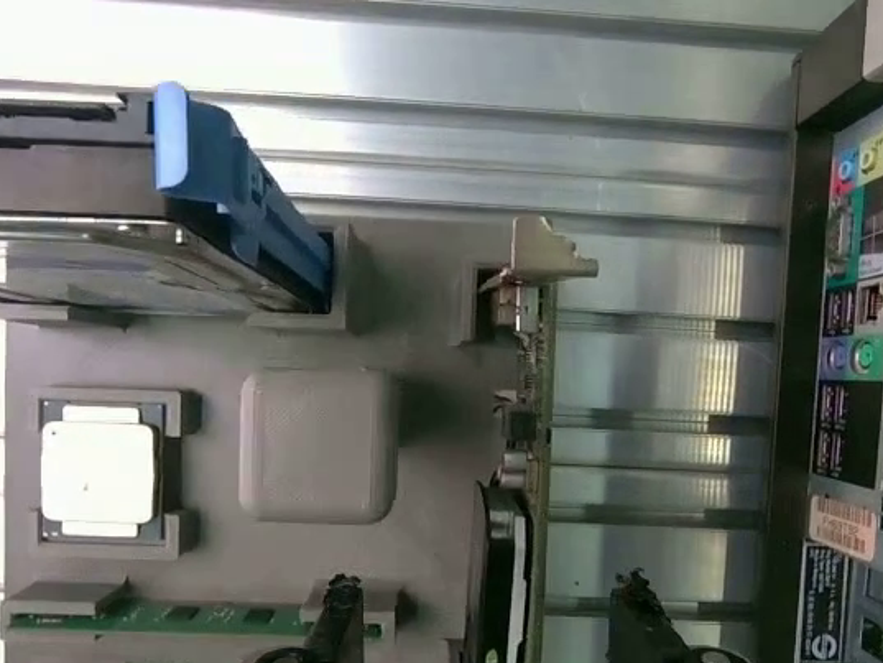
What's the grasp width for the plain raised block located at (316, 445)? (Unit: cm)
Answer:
2.9 cm, roughly.
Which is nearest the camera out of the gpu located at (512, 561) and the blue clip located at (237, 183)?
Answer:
It's the blue clip.
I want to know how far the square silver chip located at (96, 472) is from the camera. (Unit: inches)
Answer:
The depth is 9.5 in.
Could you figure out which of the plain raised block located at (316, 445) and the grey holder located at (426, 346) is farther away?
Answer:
That's the grey holder.
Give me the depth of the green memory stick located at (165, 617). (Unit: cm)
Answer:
Looks like 24.4 cm.
